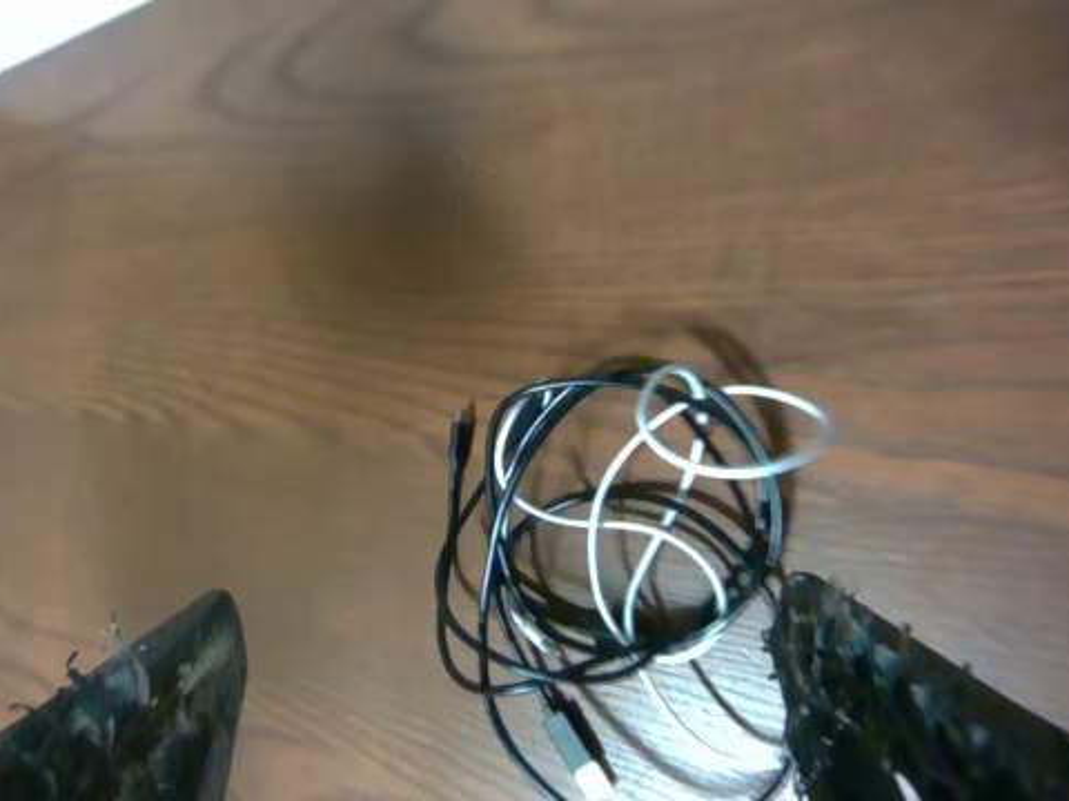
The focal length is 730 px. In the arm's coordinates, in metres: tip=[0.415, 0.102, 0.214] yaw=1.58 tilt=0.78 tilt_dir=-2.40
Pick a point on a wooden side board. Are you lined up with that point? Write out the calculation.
Wooden side board: at (321, 212)
Going straight down, the gripper lands at: (816, 547)
Gap right in the image ≈ -0.280 m
Gap up in the image ≈ 0.195 m
Image right, in the arm's axes = (cos(yaw), sin(yaw)) = (cos(1.58), sin(1.58)) = (-0.009, 1.000)
Image up, in the arm's axes = (-sin(yaw), cos(yaw)) = (-1.000, -0.009)
Move = gap right * image right + gap up * image up = -0.280 * (-0.009, 1.000) + 0.195 * (-1.000, -0.009) = (-0.192, -0.282) m
Target = tip + move = (0.415, 0.102) + (-0.192, -0.282) = (0.223, -0.180) m
Length of the move = sqrt((-0.192)^2 + (-0.282)^2) = 0.341 m
Lined up (within 0.02 m)? 0.341 >= 0.02, so no
